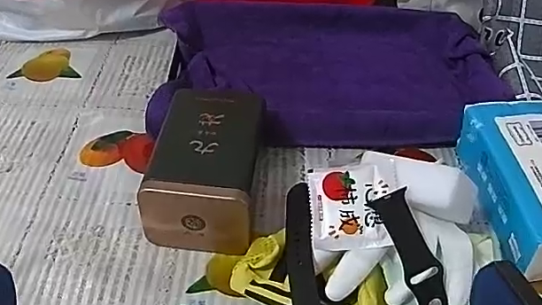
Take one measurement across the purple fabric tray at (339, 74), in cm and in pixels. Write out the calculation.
Actual size ≈ 34.0 cm
Edges: (178, 71), (502, 81)
Size in pixels = sqrt((502 - 178)^2 + (81 - 71)^2) = 324 px
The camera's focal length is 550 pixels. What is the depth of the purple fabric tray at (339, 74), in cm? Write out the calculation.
Depth = focal length * actual size / size in pixels = 550 * 34.0 / 324 = 57.7 cm
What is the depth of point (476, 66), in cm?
55.2
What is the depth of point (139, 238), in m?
0.414
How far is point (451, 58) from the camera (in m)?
0.583
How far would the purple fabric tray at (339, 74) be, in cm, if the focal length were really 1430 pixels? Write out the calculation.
Depth = focal length * actual size / size in pixels = 1430 * 34.0 / 324 = 150.1 cm
